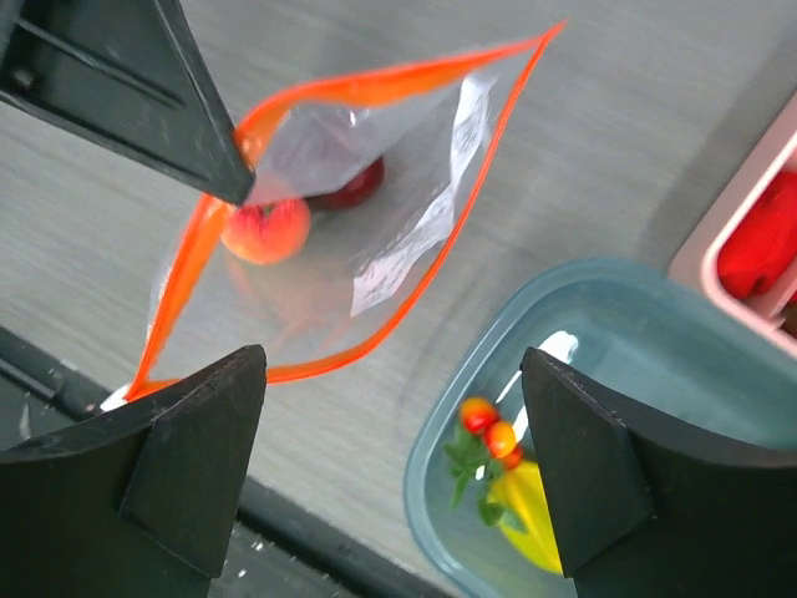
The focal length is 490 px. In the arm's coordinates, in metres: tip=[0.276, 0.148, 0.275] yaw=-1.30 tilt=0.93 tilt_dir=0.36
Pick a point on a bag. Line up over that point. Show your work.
Bag: at (328, 140)
Going straight down, the gripper lands at: (434, 336)
Error right in the picture ≈ -0.028 m
Error up in the picture ≈ 0.081 m
Picture right, in the arm's axes = (cos(yaw), sin(yaw)) = (cos(-1.30), sin(-1.30)) = (0.267, -0.964)
Picture up, in the arm's axes = (-sin(yaw), cos(yaw)) = (0.964, 0.267)
Move = error right · picture right + error up · picture up = -0.028 · (0.267, -0.964) + 0.081 · (0.964, 0.267) = (0.071, 0.049) m
Target = tip + move = (0.276, 0.148) + (0.071, 0.049) = (0.347, 0.197) m
Length of the move = √(0.071² + 0.049²) = 0.086 m
Lined up already (within 0.02 m)? 0.086 ≥ 0.02, so no
